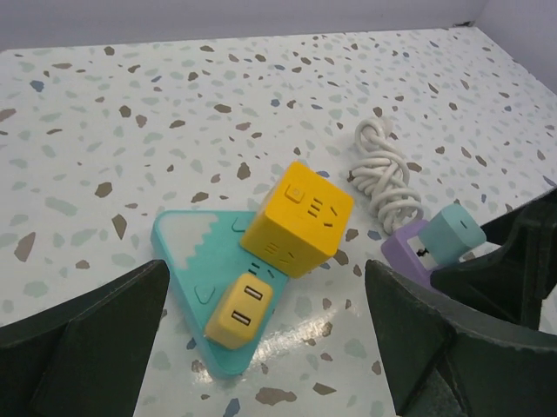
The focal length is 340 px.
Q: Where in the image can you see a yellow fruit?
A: not visible
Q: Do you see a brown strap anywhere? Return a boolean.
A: false
